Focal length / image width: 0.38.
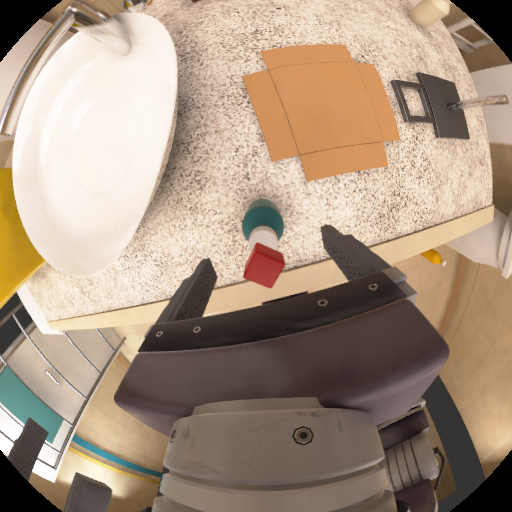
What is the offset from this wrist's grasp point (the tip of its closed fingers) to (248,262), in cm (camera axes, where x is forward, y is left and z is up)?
(-3.2, 1.6, -0.8)

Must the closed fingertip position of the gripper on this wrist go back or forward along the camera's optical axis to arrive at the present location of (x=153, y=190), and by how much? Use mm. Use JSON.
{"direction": "forward", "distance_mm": 22}

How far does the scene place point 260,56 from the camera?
22.2cm

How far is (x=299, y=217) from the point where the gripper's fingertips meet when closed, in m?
0.19

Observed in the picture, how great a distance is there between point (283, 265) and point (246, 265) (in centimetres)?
3.1

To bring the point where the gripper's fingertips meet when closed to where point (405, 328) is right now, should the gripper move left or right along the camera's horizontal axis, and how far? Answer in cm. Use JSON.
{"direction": "right", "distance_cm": 3.2}

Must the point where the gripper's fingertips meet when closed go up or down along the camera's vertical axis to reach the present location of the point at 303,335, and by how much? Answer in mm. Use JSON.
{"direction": "down", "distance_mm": 27}

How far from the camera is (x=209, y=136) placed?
0.963 ft

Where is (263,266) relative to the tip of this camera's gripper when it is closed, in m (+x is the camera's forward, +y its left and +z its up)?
(-0.038, 0.005, -0.011)

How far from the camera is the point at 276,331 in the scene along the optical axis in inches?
2.38

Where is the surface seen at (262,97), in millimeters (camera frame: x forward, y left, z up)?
(255, -11, 274)

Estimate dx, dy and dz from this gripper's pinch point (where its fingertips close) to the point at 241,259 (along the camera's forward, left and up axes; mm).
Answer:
(203, 39, -10)

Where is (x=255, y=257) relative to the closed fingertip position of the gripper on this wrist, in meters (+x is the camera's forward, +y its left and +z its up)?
(-0.041, 0.011, -0.004)

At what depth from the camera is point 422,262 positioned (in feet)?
4.35

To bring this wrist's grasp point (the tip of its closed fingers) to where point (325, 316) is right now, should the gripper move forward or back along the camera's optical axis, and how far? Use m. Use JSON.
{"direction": "back", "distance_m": 0.126}

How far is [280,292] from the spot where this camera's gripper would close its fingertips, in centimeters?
23.9

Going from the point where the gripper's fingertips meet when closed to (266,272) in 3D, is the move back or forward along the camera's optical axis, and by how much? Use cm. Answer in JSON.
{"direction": "back", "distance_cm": 3.6}

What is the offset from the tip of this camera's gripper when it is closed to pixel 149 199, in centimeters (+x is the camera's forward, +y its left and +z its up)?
(2.0, 14.1, 6.6)

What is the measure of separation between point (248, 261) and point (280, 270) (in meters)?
0.03

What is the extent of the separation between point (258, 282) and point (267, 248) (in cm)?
2.9
